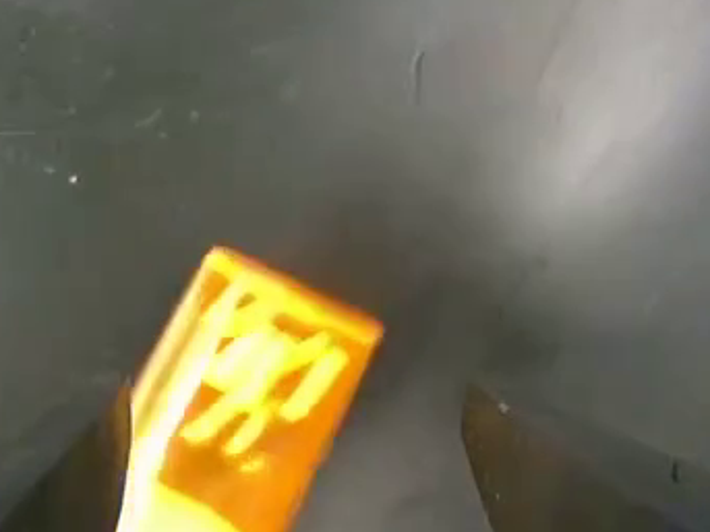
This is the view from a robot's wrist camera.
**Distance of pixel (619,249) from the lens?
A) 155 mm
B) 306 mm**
A

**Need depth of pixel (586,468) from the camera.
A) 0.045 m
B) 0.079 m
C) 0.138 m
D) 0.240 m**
B

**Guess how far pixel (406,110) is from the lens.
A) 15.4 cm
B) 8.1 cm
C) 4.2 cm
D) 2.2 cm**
A

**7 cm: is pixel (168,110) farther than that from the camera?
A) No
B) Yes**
B

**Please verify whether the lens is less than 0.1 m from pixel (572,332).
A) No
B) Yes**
A

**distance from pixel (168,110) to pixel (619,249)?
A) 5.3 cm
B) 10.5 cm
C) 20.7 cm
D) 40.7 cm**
B

